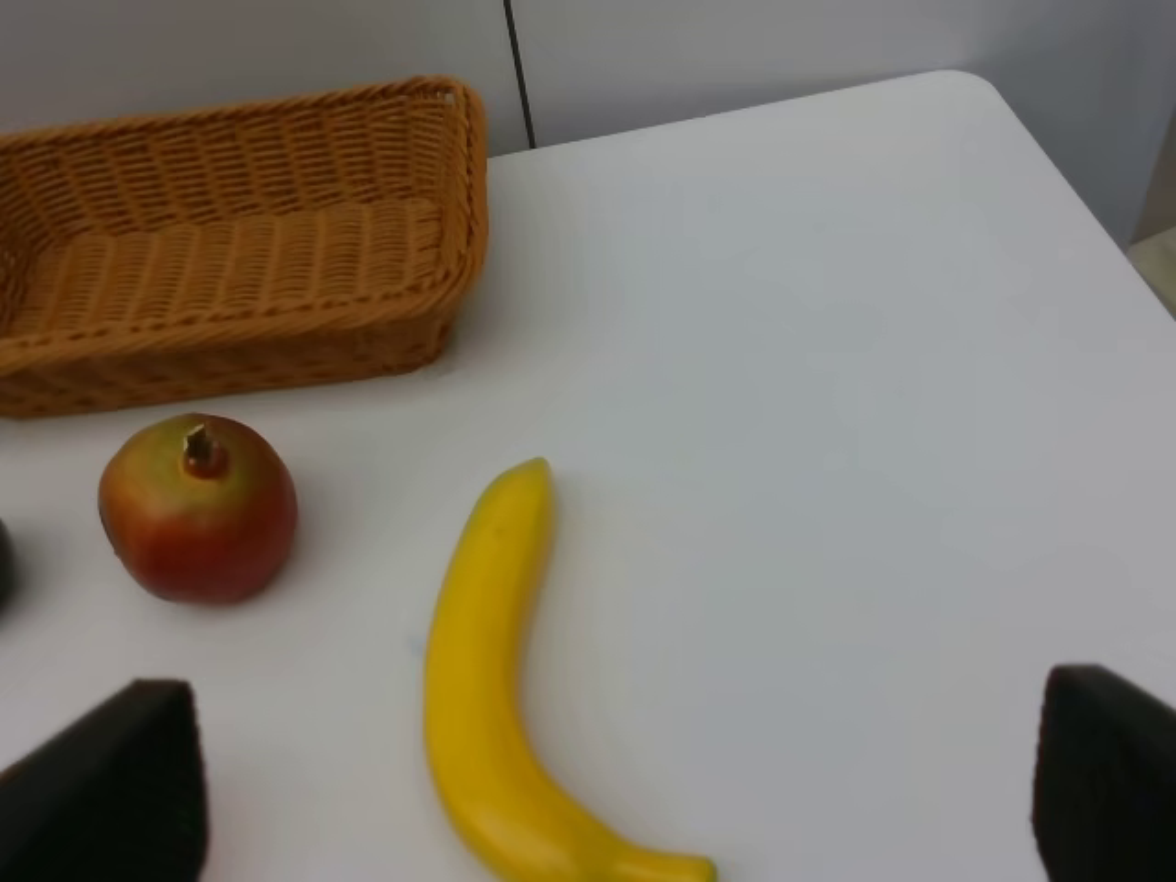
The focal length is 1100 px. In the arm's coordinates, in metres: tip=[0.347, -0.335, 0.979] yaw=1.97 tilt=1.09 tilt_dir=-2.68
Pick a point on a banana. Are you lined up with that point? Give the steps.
Banana: at (480, 680)
Going straight down, the gripper lands: below the picture
Error right in the picture ≈ -0.069 m
Error up in the picture ≈ 0.134 m
Picture right, in the arm's axes = (cos(yaw), sin(yaw)) = (cos(1.97), sin(1.97)) = (-0.389, 0.921)
Picture up, in the arm's axes = (-sin(yaw), cos(yaw)) = (-0.921, -0.389)
Move = error right × picture right + error up × picture up = -0.069 × (-0.389, 0.921) + 0.134 × (-0.921, -0.389) = (-0.097, -0.116) m
Goal = tip + move = (0.347, -0.335) + (-0.097, -0.116) = (0.250, -0.451) m
Length of the move = √((-0.097)² + (-0.116)²) = 0.151 m
Lined up (within 0.02 m)? 0.151 ≥ 0.02, so no
